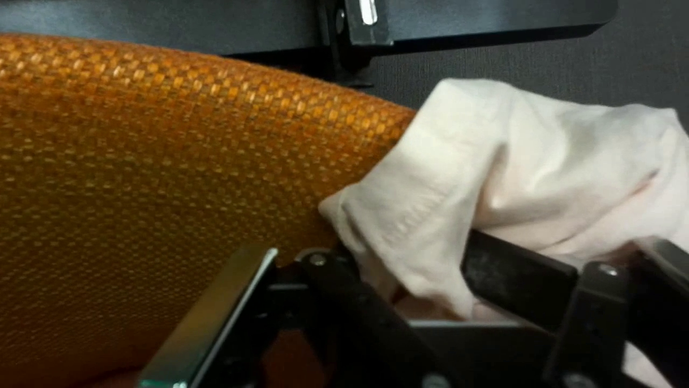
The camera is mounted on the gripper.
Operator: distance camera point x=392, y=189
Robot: Around 12.9 centimetres.
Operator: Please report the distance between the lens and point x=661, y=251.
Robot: Around 11.5 centimetres.
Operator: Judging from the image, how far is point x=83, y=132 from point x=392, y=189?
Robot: Around 11.1 centimetres.
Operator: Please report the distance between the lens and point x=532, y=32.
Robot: Around 23.5 centimetres.
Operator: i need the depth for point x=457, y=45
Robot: Around 23.1 centimetres.
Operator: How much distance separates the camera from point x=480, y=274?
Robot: Around 13.1 centimetres.
